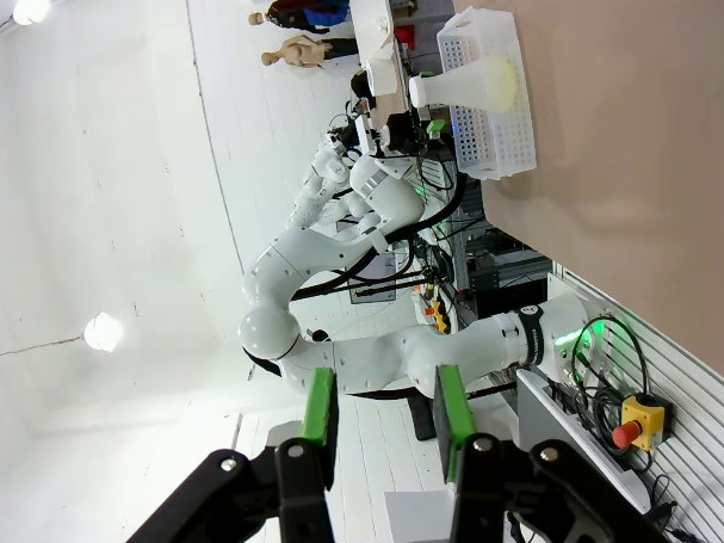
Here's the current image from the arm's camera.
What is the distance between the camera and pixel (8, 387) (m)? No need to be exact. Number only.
3.35

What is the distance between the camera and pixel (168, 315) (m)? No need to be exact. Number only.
4.30

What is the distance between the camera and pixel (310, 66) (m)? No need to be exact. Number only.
3.93

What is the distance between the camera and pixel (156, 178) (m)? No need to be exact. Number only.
3.95

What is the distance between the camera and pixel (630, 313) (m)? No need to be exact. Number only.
0.66

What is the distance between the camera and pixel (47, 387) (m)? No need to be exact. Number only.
3.87

